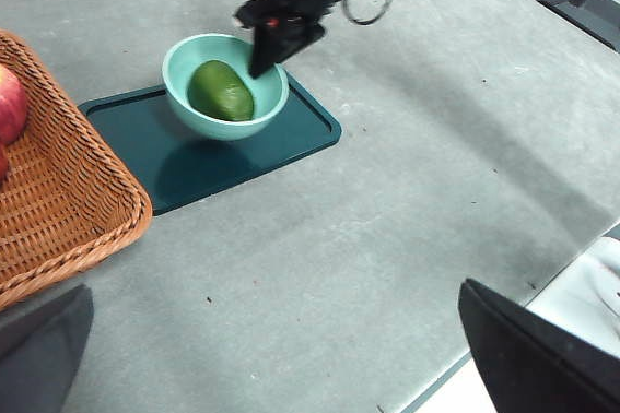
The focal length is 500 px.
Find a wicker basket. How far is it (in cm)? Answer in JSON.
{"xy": [69, 205], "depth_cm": 43.4}
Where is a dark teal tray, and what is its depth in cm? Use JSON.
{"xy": [180, 167], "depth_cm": 50.2}
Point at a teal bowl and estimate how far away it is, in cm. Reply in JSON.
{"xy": [194, 50], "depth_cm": 51.6}
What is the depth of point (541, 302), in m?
0.487
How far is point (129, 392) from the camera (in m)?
0.352
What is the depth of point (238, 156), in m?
0.530
